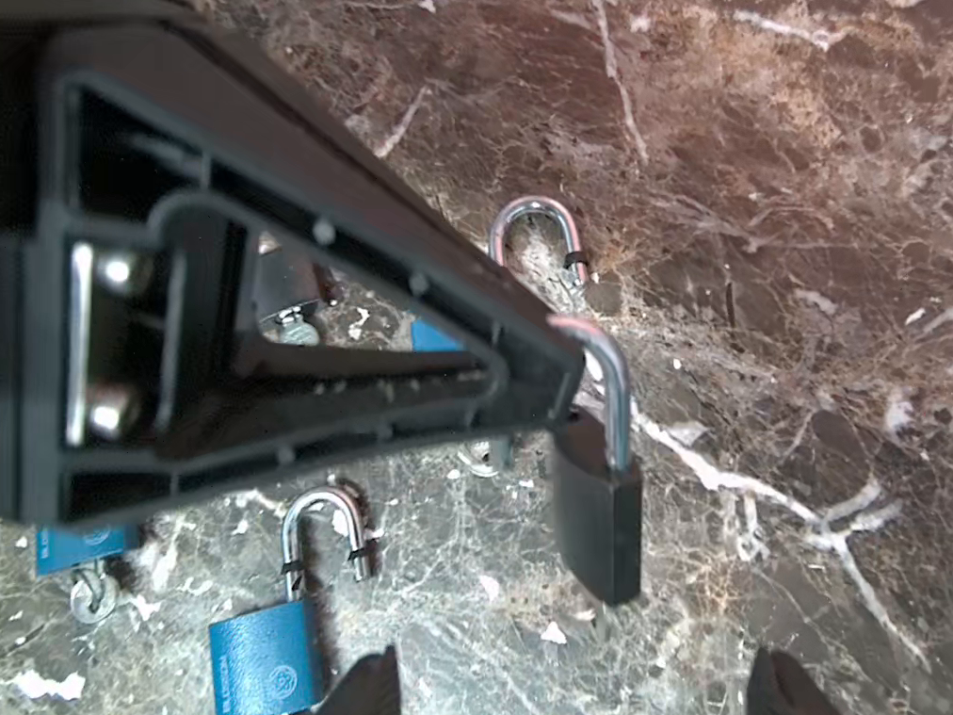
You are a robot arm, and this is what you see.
fingertips to the dark grey padlock seen at x=597, y=495, full move in tool frame pls
I need it in inches. No need to be exact. -> The move is 0 inches to the right, 0 inches up and 1 inch forward.
From the wrist camera view, how far is the large blue padlock seen at x=270, y=679 from the fingertips, in inches? No need to be exact. -> Close to 7 inches.
